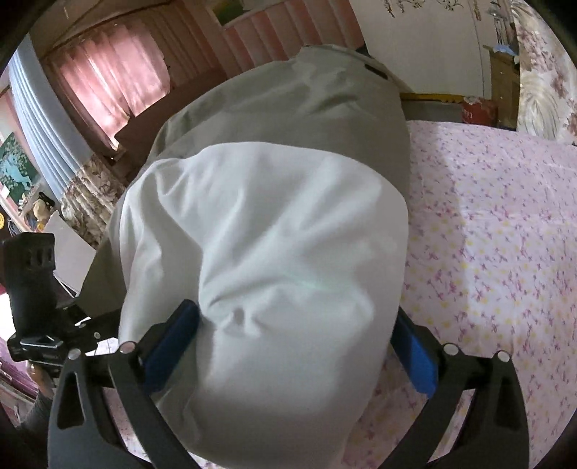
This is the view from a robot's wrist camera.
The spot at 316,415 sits 2.5 inches from the camera.
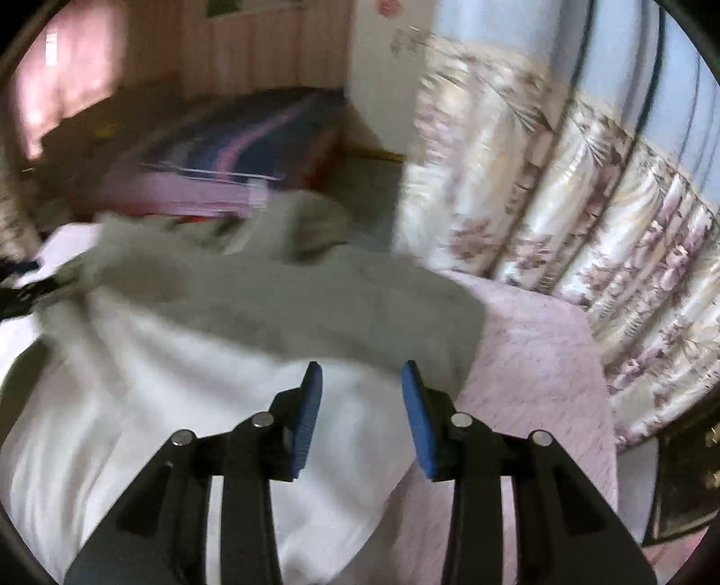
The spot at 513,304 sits 10.8 inches from the camera.
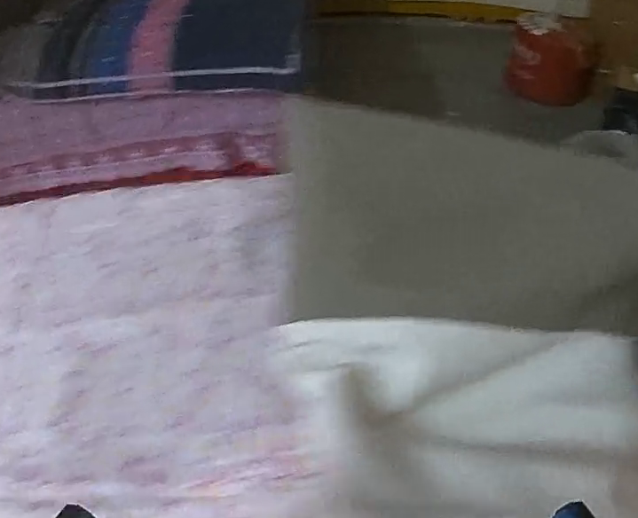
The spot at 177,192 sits 12.1 inches from the camera.
